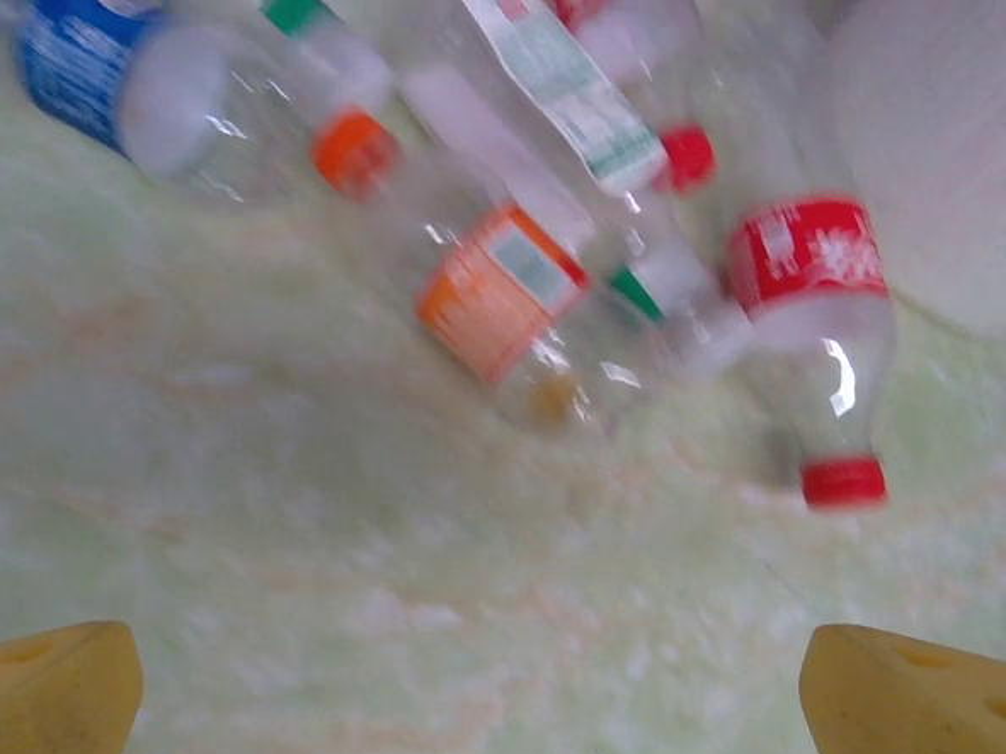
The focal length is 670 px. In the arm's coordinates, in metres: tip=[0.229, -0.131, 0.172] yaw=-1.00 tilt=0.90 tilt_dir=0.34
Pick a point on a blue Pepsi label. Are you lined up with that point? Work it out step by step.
Blue Pepsi label: pixel (77, 43)
Where the gripper would land, going straight down: (347, 639)
Gap right in the picture ≈ -0.109 m
Gap up in the picture ≈ 0.183 m
Picture right, in the arm's axes = (cos(yaw), sin(yaw)) = (cos(-1.00), sin(-1.00)) = (0.540, -0.841)
Picture up, in the arm's axes = (-sin(yaw), cos(yaw)) = (0.841, 0.540)
Move = gap right · picture right + gap up · picture up = -0.109 · (0.540, -0.841) + 0.183 · (0.841, 0.540) = (0.095, 0.190) m
Target = tip + move = (0.229, -0.131) + (0.095, 0.190) = (0.324, 0.059) m
Distance to move = √(0.095² + 0.190²) = 0.212 m
Lined up (within 0.02 m)? 0.212 ≥ 0.02, so no
